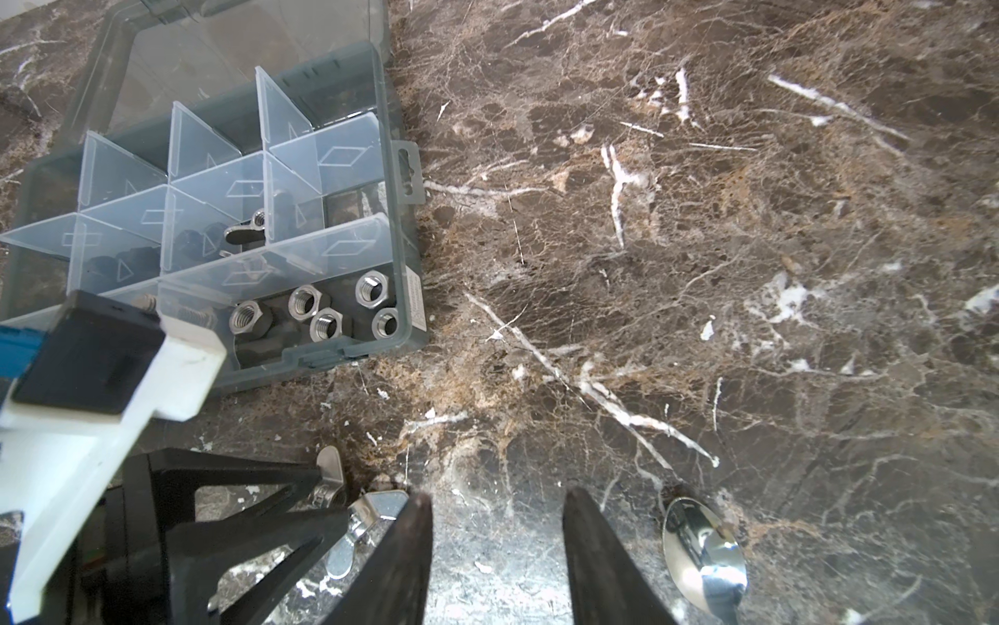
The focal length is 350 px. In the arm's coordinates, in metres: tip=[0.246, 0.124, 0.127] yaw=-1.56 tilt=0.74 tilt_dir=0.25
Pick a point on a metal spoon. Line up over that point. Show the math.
Metal spoon: at (702, 552)
Where the gripper would land: (538, 453)
Gap right in the picture ≈ 0.078 m
Gap up in the picture ≈ -0.038 m
Picture right, in the arm's axes = (cos(yaw), sin(yaw)) = (cos(-1.56), sin(-1.56)) = (0.011, -1.000)
Picture up, in the arm's axes = (-sin(yaw), cos(yaw)) = (1.000, 0.011)
Move = gap right × picture right + gap up × picture up = 0.078 × (0.011, -1.000) + (-0.038) × (1.000, 0.011) = (-0.037, -0.078) m
New position = tip + move = (0.246, 0.124) + (-0.037, -0.078) = (0.209, 0.046) m
Distance to move = √((-0.037)² + (-0.078)²) = 0.086 m
Lined up to begin with (within 0.02 m)? 0.086 ≥ 0.02, so no
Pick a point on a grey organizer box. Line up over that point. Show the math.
Grey organizer box: at (331, 178)
Where the gripper would land: (538, 453)
Gap right in the picture ≈ -0.142 m
Gap up in the picture ≈ 0.176 m
Picture right, in the arm's axes = (cos(yaw), sin(yaw)) = (cos(-1.56), sin(-1.56)) = (0.011, -1.000)
Picture up, in the arm's axes = (-sin(yaw), cos(yaw)) = (1.000, 0.011)
Move = gap right × picture right + gap up × picture up = -0.142 × (0.011, -1.000) + 0.176 × (1.000, 0.011) = (0.174, 0.144) m
New position = tip + move = (0.246, 0.124) + (0.174, 0.144) = (0.420, 0.268) m
Distance to move = √(0.174² + 0.144²) = 0.226 m
Lined up to begin with (within 0.02 m)? 0.226 ≥ 0.02, so no
